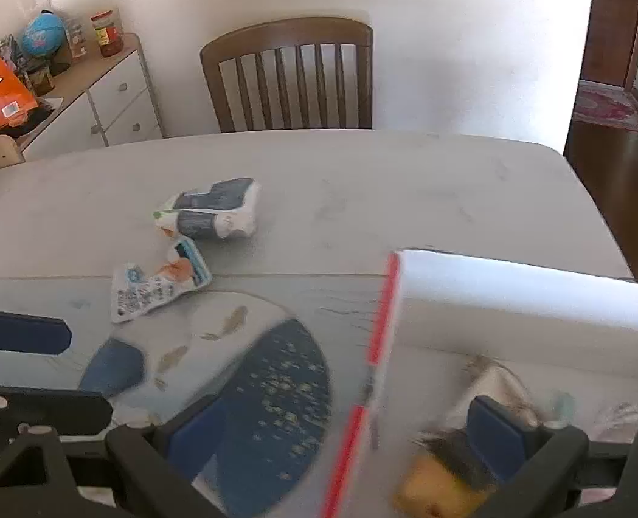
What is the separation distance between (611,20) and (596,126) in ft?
2.69

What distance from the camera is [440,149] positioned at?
56.6 cm

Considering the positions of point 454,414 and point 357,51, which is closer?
point 454,414

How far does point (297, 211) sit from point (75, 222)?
30.5cm

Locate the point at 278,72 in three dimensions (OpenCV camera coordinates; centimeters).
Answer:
(-11.2, -50.3, 114.5)

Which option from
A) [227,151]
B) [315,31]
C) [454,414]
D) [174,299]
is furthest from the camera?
[315,31]

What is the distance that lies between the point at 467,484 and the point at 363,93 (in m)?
1.08

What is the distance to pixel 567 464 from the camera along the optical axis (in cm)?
6.6

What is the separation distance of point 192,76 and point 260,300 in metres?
1.04

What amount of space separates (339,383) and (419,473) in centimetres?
10.8

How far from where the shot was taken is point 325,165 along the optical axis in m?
0.56

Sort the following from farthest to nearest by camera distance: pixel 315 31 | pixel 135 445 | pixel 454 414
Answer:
pixel 315 31 > pixel 454 414 > pixel 135 445

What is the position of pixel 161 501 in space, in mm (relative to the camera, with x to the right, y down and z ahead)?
(-25, 37, 60)

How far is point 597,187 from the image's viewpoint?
1.66 m

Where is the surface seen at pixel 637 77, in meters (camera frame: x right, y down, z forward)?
(1.982, -1.207, 2.179)

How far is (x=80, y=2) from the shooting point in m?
1.04

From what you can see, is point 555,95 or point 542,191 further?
point 555,95

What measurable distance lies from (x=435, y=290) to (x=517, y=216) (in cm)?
22.5

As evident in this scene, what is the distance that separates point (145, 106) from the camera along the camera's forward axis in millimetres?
1213

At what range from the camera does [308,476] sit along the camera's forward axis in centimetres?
29.2

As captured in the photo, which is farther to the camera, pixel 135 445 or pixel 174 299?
pixel 174 299

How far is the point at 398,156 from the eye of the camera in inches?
21.95

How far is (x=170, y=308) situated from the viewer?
1.356 feet
